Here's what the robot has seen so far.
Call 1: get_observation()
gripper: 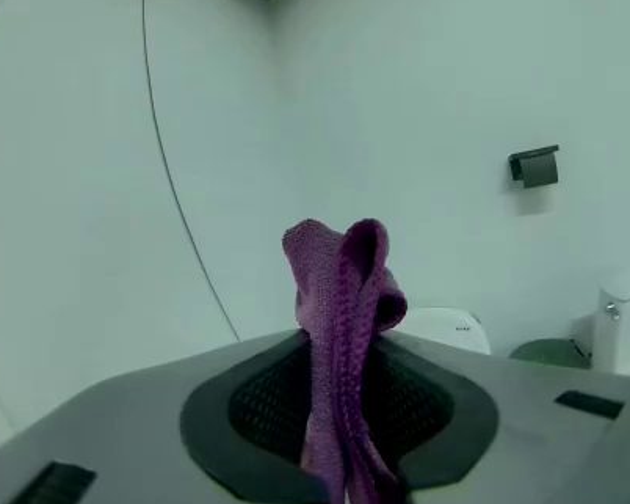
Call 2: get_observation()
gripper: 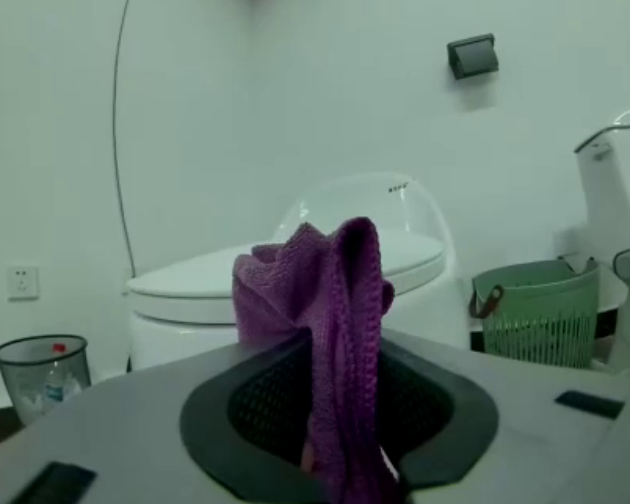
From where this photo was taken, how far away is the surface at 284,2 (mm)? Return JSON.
{"result_mm": 1027}
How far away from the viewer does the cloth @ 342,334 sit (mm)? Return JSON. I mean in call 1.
{"result_mm": 98}
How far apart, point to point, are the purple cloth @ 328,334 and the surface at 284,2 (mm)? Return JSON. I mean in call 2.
{"result_mm": 1888}
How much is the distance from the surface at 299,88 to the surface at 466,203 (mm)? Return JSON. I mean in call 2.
{"result_mm": 943}
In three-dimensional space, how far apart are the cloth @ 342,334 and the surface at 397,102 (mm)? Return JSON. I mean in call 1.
{"result_mm": 1141}
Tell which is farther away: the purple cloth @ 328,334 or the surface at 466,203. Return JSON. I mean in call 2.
{"result": "surface at 466,203"}
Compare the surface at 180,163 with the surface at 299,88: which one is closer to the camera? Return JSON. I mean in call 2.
{"result": "surface at 180,163"}
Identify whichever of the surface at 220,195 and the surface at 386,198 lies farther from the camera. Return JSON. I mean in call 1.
{"result": "surface at 386,198"}
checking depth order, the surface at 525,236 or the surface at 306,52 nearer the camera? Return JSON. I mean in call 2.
{"result": "surface at 525,236"}
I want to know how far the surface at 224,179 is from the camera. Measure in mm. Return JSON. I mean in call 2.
{"result_mm": 1011}
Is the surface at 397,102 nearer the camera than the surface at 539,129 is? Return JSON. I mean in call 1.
{"result": false}
